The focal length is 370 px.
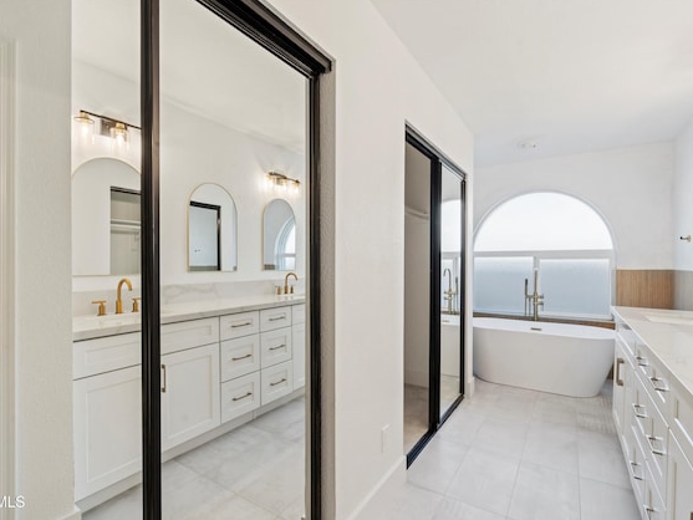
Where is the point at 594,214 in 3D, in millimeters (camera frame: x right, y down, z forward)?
(2883, -530, 4406)

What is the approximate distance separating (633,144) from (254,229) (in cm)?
457

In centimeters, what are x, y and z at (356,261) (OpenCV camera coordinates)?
(4, 1, 168)

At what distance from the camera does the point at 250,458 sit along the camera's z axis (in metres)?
1.33

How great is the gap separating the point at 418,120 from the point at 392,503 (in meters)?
2.23

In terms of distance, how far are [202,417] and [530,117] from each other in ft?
11.3

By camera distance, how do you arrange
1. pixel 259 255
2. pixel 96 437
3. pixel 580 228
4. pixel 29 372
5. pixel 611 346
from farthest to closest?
1. pixel 580 228
2. pixel 611 346
3. pixel 259 255
4. pixel 96 437
5. pixel 29 372

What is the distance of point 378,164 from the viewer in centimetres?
187

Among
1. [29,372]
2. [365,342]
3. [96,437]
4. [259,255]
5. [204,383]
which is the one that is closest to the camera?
[29,372]

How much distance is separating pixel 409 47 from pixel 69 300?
215 centimetres

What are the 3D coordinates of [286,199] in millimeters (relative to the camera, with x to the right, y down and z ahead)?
(-244, -243, 1475)

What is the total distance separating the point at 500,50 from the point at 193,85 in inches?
74.2

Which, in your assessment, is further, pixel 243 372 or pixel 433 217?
pixel 433 217

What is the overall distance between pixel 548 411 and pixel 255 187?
3198 millimetres

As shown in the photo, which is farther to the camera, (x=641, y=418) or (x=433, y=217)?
(x=433, y=217)

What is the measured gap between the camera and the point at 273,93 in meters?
1.39

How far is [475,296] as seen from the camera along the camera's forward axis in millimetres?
5037

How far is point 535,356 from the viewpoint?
12.3 ft

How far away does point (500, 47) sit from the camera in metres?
2.16

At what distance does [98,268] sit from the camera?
0.82 metres

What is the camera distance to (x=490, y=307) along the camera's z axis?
4.94 metres

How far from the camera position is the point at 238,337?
4.30ft

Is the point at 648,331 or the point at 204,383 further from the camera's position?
the point at 648,331
